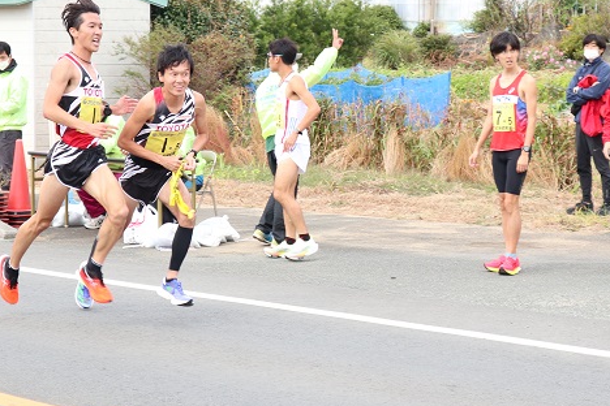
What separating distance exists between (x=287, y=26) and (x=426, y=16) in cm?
1491

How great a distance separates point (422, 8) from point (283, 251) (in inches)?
1127

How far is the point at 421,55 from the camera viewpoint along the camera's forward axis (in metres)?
32.2

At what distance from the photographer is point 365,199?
50.7ft

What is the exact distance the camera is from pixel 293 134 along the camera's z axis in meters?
11.1

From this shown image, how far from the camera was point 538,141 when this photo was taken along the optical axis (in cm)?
1669

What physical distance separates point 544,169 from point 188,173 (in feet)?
26.8

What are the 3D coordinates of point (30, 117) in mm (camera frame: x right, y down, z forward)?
(-4021, -1252, 18792)

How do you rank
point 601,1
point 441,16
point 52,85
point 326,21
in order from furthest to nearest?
point 441,16 > point 601,1 > point 326,21 > point 52,85

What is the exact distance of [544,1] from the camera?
33399 millimetres

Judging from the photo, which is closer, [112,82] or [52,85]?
[52,85]

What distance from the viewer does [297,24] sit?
2517 cm

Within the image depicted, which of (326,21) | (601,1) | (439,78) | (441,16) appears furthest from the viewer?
(441,16)

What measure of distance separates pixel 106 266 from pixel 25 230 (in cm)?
254

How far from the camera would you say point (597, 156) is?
45.0 ft

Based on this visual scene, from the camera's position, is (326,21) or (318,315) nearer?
(318,315)

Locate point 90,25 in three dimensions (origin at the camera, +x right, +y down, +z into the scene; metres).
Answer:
(-1.42, -1.18, 8.49)

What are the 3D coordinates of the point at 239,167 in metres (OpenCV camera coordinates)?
(-0.97, -0.53, 18.89)

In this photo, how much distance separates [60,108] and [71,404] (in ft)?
8.27

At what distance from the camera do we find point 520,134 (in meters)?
10.4

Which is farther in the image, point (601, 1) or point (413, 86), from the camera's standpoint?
point (601, 1)

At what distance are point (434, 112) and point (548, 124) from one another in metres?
1.89

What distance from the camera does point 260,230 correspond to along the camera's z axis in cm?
1239
